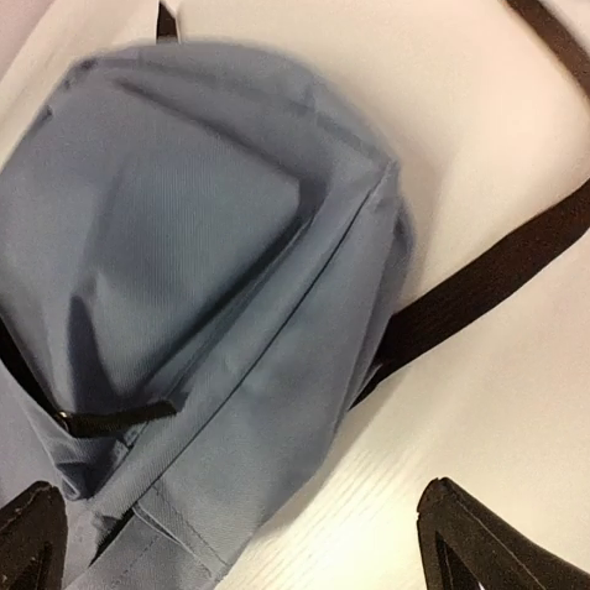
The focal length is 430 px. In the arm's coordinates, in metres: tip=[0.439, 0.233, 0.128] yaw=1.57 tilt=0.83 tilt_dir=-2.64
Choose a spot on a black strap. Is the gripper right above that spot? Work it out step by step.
Black strap: pixel (497, 273)
Where the gripper would land: (367, 445)
Gap right in the image ≈ 0.074 m
Gap up in the image ≈ 0.082 m
Image right, in the arm's axes = (cos(yaw), sin(yaw)) = (cos(1.57), sin(1.57)) = (0.001, 1.000)
Image up, in the arm's axes = (-sin(yaw), cos(yaw)) = (-1.000, 0.001)
Move = gap right × image right + gap up × image up = 0.074 × (0.001, 1.000) + 0.082 × (-1.000, 0.001) = (-0.082, 0.074) m
Goal = tip + move = (0.439, 0.233) + (-0.082, 0.074) = (0.357, 0.307) m
Distance to move = √((-0.082)² + 0.074²) = 0.110 m
Lined up (within 0.02 m)? 0.110 ≥ 0.02, so no
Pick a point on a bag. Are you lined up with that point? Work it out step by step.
Bag: pixel (146, 329)
Where the gripper would land: (367, 445)
Gap right in the image ≈ -0.072 m
Gap up in the image ≈ 0.055 m
Image right, in the arm's axes = (cos(yaw), sin(yaw)) = (cos(1.57), sin(1.57)) = (0.001, 1.000)
Image up, in the arm's axes = (-sin(yaw), cos(yaw)) = (-1.000, 0.001)
Move = gap right × image right + gap up × image up = -0.072 × (0.001, 1.000) + 0.055 × (-1.000, 0.001) = (-0.055, -0.072) m
Goal = tip + move = (0.439, 0.233) + (-0.055, -0.072) = (0.384, 0.161) m
Distance to move = √((-0.055)² + (-0.072)²) = 0.091 m
Lined up (within 0.02 m)? 0.091 ≥ 0.02, so no
